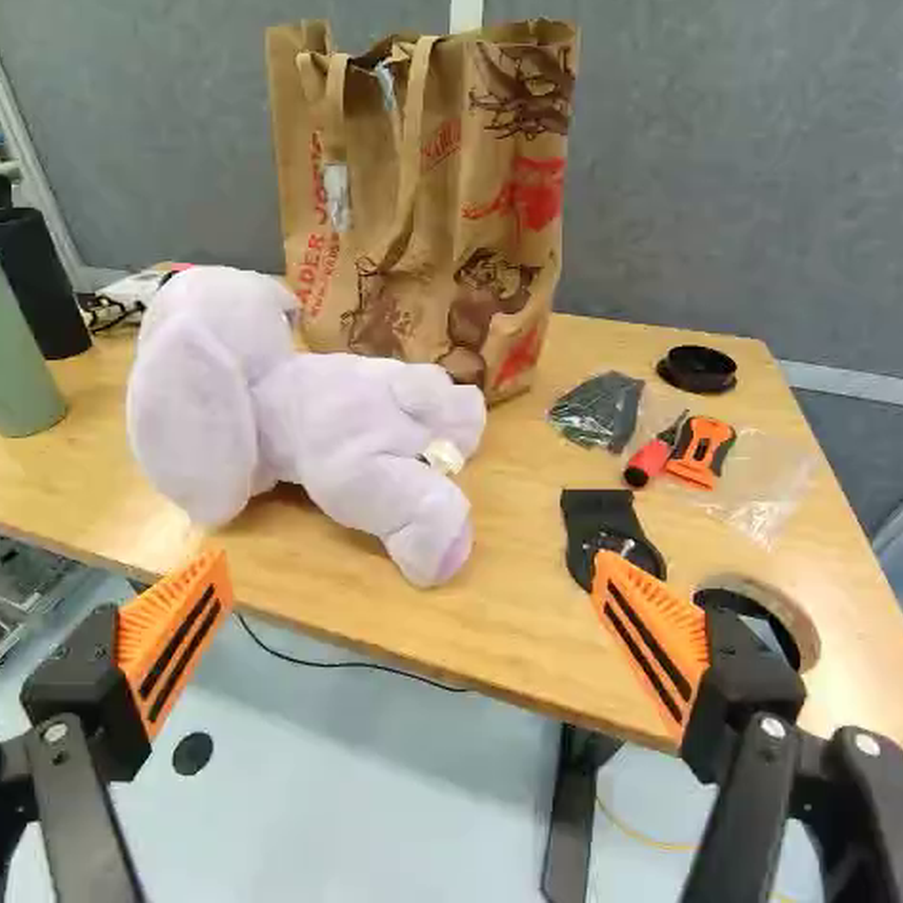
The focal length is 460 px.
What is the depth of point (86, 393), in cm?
53.7
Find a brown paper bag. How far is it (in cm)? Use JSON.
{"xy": [431, 197], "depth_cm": 42.1}
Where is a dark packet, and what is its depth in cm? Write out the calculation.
Position in the image: (599, 412)
Opposite edges: (557, 401), (638, 416)
Size in pixels = √((638 − 557)² + (416 − 401)²) = 82 px
True size ≈ 8.7 cm
Depth = focal length × true size / size in pixels = 460 × 8.7 / 82 = 48.8 cm
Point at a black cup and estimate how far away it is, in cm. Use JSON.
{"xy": [31, 286], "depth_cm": 53.3}
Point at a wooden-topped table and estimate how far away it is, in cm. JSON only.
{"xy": [522, 547], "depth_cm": 37.6}
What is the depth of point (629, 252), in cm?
66.9
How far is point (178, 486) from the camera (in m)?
0.34
